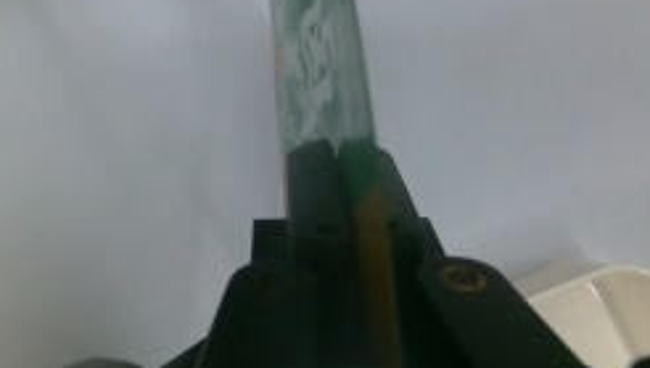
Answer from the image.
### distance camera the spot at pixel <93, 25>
Depth: 11.6 inches.

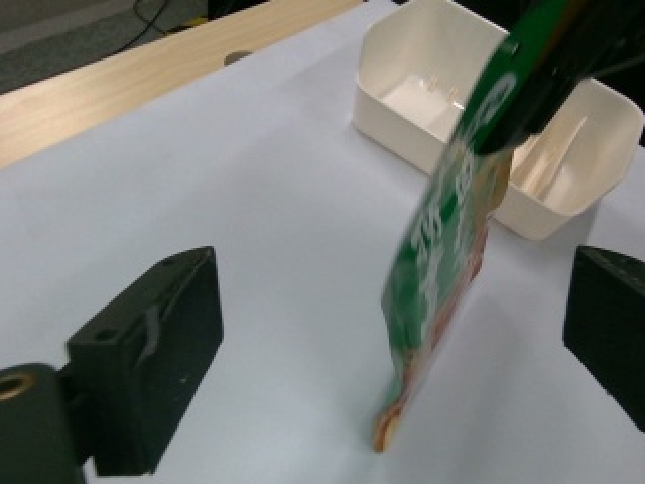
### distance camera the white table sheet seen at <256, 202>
Depth: 13.6 inches.

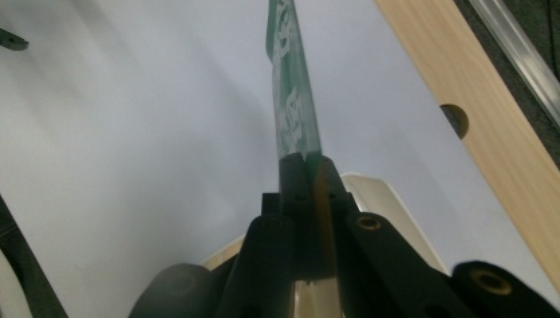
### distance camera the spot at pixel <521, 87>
Depth: 41.5 inches.

